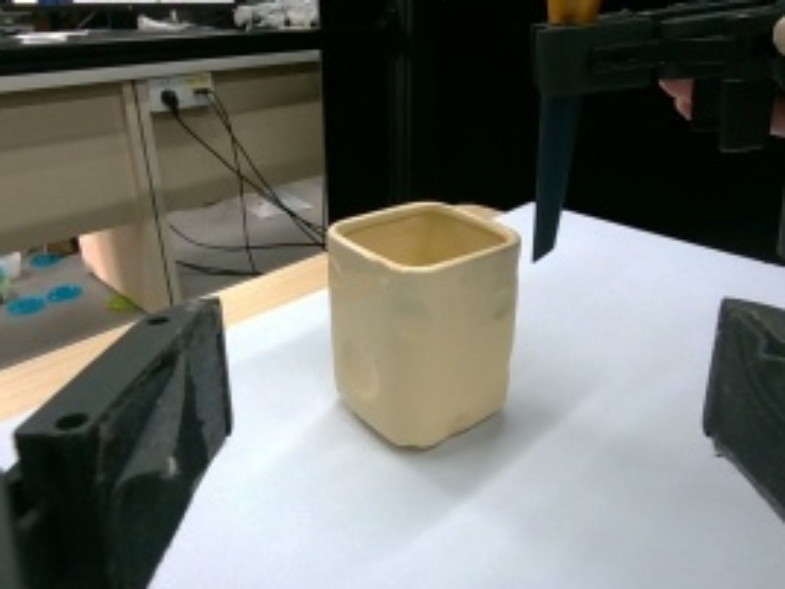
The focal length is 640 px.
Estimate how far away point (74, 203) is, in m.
1.489
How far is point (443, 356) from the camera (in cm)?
31.6
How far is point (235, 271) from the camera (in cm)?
206.3
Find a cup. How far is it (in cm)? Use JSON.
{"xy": [426, 326], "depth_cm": 30.4}
